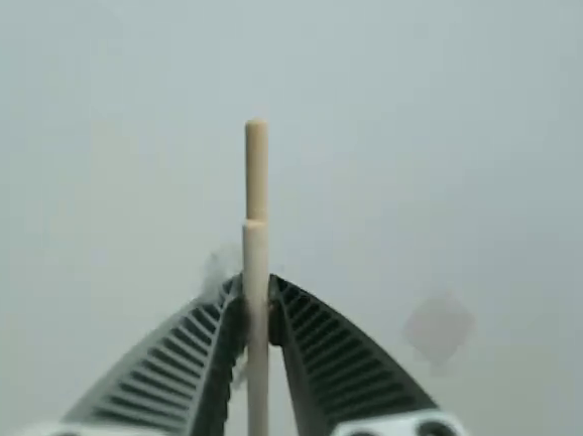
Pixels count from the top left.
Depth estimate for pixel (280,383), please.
15 in
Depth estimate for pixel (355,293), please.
16 in
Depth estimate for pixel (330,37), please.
15 in
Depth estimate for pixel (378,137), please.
16 in
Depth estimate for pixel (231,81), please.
14 in
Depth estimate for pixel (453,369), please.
18 in
